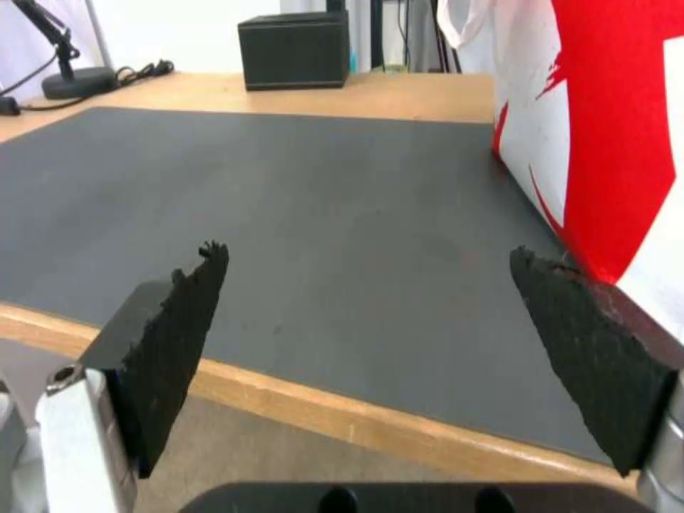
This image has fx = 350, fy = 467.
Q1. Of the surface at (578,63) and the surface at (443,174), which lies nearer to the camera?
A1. The surface at (578,63).

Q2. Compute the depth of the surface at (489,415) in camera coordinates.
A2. ~19.4 cm.

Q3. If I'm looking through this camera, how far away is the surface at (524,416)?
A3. ~19.2 cm.

